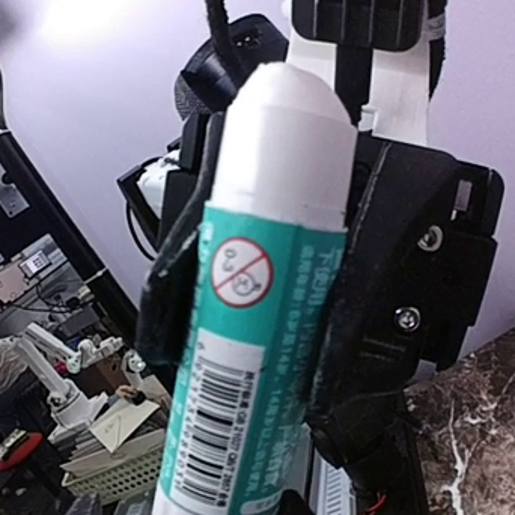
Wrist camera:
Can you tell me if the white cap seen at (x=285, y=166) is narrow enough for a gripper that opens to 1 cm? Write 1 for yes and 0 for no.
0

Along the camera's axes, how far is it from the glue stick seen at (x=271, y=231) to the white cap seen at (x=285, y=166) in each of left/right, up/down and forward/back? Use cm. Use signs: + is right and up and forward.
+0.2, +0.9, -0.1

